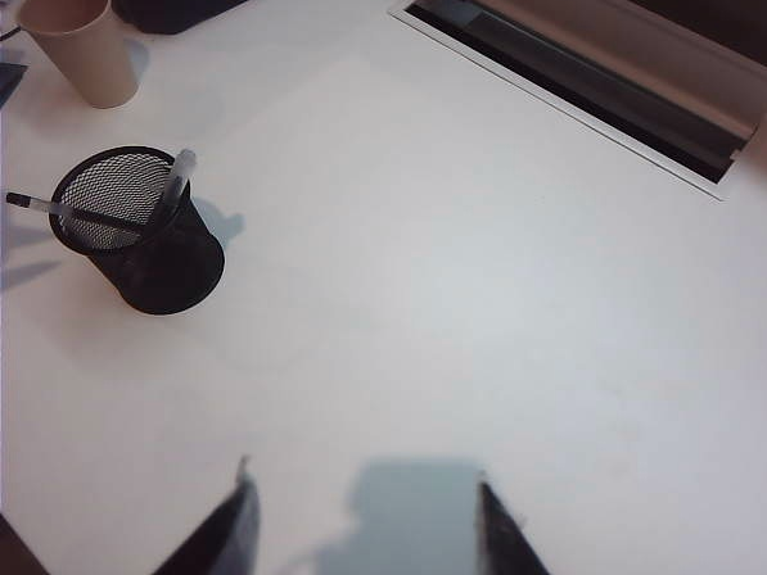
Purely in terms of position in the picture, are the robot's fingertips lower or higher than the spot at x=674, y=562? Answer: Higher
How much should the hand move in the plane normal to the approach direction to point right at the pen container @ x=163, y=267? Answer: Left by 6.8 inches, down by 5.2 inches
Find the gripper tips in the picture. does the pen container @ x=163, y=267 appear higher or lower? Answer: Higher
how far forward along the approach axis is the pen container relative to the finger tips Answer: 11.0 inches
